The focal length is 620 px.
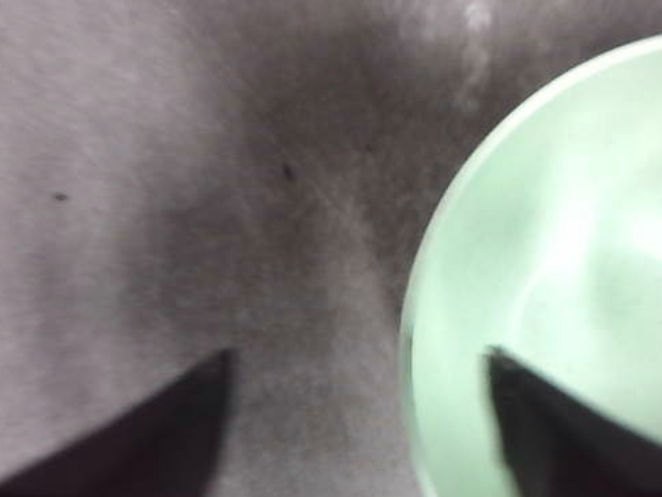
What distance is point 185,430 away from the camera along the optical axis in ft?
0.352

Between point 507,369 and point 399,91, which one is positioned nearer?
point 507,369

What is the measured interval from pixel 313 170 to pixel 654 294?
12.0cm

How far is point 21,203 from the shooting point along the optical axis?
21.6 cm

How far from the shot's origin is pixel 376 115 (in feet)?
0.704

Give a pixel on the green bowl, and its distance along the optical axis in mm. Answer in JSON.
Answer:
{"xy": [609, 270], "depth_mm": 200}

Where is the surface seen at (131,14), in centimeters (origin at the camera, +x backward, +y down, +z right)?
(-22.0, -8.2, -7.0)

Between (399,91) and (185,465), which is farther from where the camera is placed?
(399,91)

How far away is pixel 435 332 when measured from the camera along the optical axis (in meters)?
0.154

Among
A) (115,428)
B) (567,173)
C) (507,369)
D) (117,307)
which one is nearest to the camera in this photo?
(115,428)

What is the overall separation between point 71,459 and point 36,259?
0.142 m

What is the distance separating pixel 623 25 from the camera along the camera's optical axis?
21.4 centimetres

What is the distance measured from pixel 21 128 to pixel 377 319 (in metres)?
0.138

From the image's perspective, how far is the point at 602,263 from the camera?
200mm

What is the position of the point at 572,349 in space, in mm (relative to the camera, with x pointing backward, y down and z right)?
(-200, 33, 79)

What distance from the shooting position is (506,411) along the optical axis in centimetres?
11.9

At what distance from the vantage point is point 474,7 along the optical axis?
21.7 cm

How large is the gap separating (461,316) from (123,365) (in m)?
0.113
